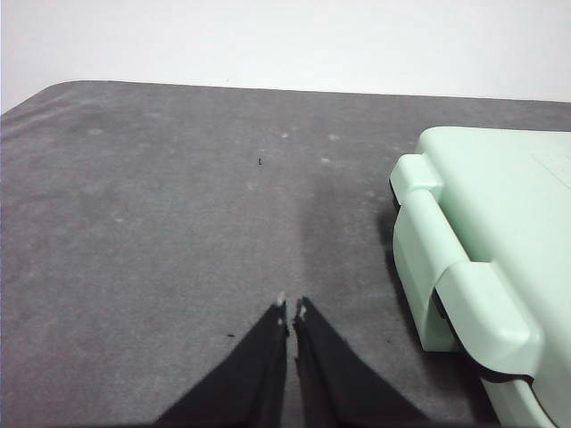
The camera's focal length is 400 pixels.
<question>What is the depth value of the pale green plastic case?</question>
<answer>Approx. 22.1 cm</answer>
